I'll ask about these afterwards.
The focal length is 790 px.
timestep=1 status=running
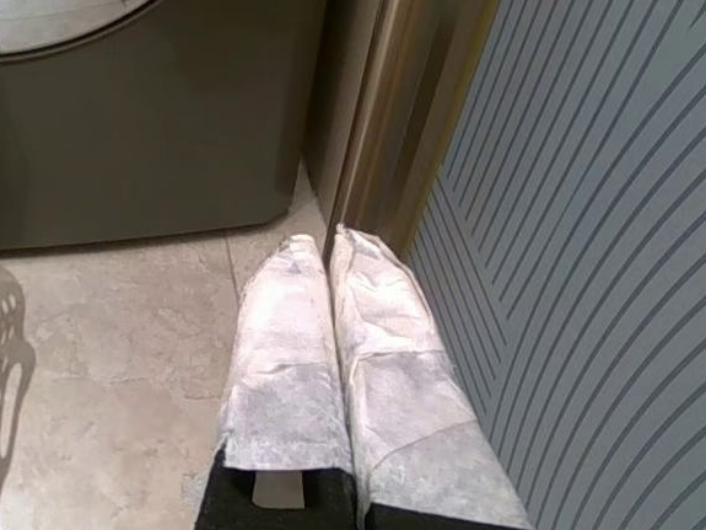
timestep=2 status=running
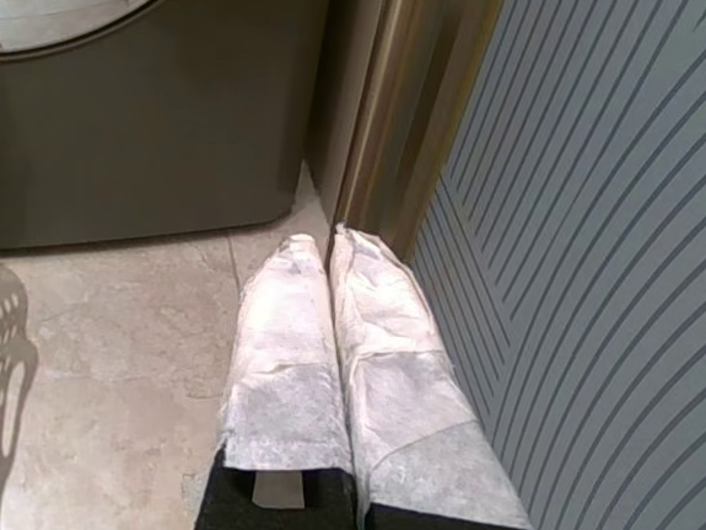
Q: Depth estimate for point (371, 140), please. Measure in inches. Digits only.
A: 14.5
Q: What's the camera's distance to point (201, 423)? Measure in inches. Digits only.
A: 32.2
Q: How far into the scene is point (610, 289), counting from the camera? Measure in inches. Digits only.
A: 13.0
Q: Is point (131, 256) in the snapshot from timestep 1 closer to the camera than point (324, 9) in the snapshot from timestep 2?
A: No
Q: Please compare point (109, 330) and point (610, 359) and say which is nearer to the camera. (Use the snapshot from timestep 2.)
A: point (610, 359)
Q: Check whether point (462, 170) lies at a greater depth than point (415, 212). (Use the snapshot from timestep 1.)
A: No
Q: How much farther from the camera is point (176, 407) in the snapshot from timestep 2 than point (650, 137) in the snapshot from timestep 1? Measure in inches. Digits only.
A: 20.8
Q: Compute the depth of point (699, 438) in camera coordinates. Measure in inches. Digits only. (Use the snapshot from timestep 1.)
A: 11.3
